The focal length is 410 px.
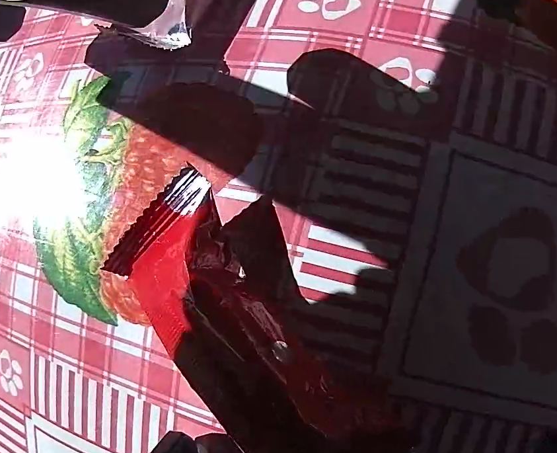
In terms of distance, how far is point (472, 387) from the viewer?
11.7 centimetres

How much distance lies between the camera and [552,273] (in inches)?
4.50

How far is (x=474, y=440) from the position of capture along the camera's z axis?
11.4 cm

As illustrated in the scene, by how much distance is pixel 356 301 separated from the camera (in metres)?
0.13

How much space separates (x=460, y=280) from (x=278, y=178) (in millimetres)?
70

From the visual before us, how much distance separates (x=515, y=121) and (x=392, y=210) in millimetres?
56

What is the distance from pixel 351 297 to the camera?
0.13 m

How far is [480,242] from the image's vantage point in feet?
0.40

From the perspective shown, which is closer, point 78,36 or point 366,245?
point 366,245

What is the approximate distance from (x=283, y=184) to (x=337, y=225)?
2.4cm

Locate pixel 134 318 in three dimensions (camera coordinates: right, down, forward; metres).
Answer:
(-0.058, 0.033, 0.152)

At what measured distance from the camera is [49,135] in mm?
175

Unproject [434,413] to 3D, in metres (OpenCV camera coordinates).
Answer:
(0.051, 0.062, 0.119)

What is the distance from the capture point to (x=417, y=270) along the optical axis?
0.13 metres

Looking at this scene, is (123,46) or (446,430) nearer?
(446,430)

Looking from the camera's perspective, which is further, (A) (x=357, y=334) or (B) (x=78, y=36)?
(B) (x=78, y=36)

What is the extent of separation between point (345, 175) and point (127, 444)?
0.453 ft

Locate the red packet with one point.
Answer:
(176,258)
